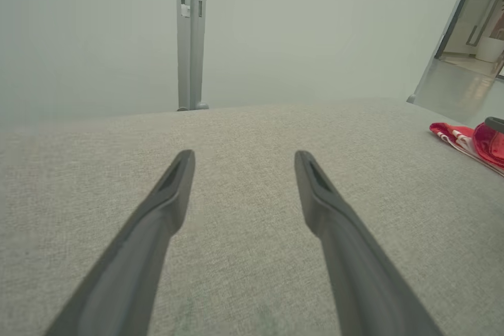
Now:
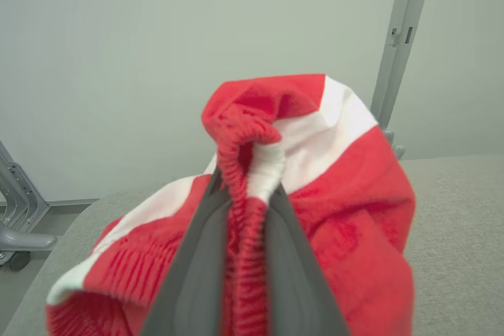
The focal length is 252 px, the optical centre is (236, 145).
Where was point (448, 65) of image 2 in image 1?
[240, 41]
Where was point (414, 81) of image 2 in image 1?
[214, 54]
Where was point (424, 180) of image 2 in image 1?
[173, 117]
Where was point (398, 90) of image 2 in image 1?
[202, 63]
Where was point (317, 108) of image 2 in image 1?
moved
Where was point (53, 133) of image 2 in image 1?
out of view
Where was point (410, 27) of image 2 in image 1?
[200, 1]
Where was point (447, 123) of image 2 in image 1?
[251, 96]
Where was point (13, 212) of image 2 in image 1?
out of view
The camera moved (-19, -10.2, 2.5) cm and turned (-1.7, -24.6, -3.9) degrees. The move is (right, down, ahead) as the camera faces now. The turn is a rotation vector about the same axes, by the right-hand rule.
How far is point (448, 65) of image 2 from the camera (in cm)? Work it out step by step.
Same point in image 1: (240, 41)
Lens distortion: too large to triangulate
Estimated depth ≈ 58.0 cm
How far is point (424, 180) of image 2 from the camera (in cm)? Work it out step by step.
Same point in image 1: (173, 117)
Lens distortion: small
Without the rotation = (173, 117) rotated by (1.7, 24.6, 3.9) degrees = (285, 109)
Shift in x = 285 − 424 = -139 px
Pixels from centre = 285 − 236 = 49 px
Depth = (focal length × move right − pixels from centre × move ahead) / shift = (252 × (-19) − 49 × 2.5) / (-139) = (-4788 − 122.5) / (-139) = -4910.5 / (-139) = 35.3 cm
